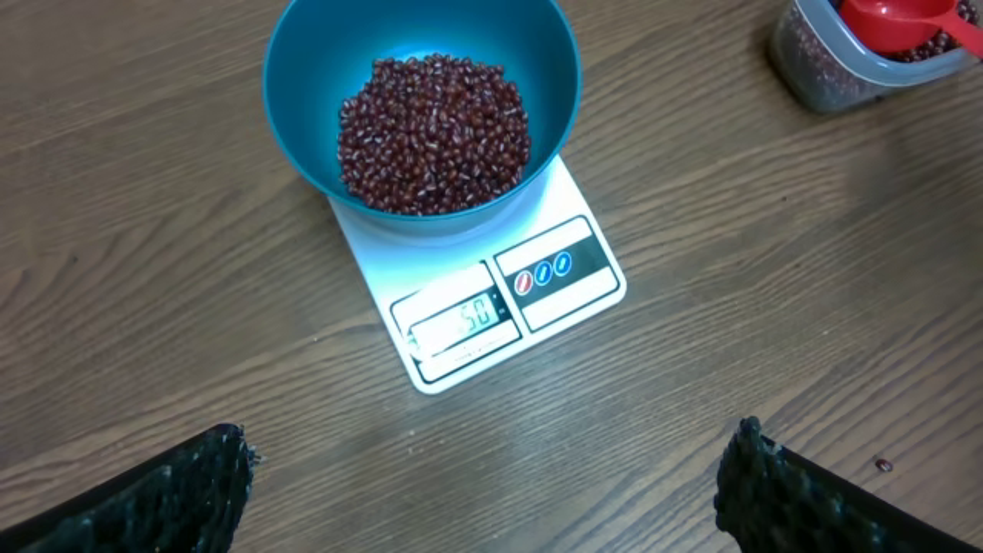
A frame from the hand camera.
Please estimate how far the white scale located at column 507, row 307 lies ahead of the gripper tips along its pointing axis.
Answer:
Something like 20.7 cm.
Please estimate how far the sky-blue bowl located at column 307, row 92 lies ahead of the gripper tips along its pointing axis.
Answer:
Something like 23.9 cm.
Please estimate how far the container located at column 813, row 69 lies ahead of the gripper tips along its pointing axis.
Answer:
Something like 30.1 cm.
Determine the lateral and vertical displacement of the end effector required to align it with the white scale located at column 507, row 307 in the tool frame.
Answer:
To center the white scale located at column 507, row 307 on the tool axis, the gripper moves 0.9 cm to the right and 8.5 cm down.
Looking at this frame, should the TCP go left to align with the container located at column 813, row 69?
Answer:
no
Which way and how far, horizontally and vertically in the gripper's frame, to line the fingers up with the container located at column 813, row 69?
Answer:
The sideways and vertical offset from the gripper's axis to the container located at column 813, row 69 is 22.1 cm to the right and 5.1 cm up.
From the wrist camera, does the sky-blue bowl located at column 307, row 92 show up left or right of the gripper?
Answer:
Easy: left.
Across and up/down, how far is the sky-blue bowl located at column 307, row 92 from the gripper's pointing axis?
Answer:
It's 10.9 cm to the left and 4.1 cm up in the gripper's frame.
